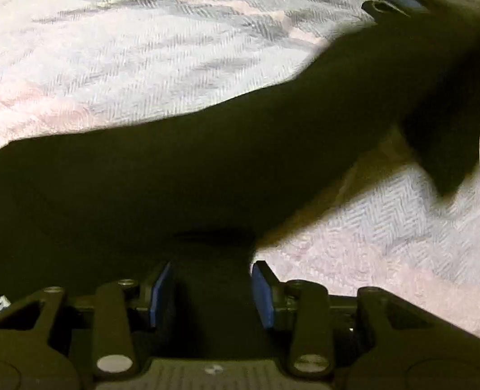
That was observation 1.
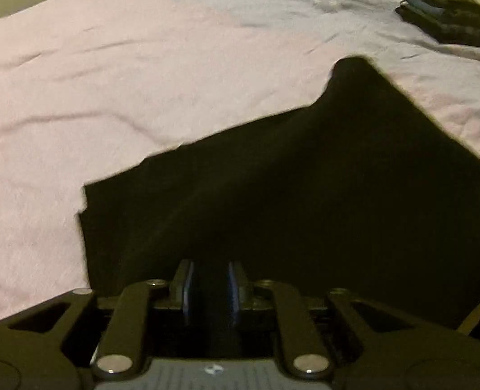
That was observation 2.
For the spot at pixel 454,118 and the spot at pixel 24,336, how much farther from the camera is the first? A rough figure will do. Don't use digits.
Thirty-one centimetres.
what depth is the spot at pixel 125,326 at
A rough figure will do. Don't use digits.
Seven centimetres.
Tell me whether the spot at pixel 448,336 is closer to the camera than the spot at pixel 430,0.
Yep.
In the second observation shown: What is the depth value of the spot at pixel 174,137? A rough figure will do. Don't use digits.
Thirty-four centimetres.
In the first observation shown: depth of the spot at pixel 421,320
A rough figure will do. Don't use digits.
Eight centimetres.
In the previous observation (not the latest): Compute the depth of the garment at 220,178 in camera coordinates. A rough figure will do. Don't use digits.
Eighteen centimetres.
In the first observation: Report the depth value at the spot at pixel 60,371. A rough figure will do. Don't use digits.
Six centimetres.
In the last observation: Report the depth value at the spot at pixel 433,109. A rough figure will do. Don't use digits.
Thirty-eight centimetres.
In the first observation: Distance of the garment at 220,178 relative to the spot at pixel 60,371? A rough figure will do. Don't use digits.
Fourteen centimetres.
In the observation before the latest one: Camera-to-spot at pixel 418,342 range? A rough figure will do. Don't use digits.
Seven centimetres.
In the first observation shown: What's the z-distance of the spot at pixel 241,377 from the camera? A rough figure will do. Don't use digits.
Six centimetres.
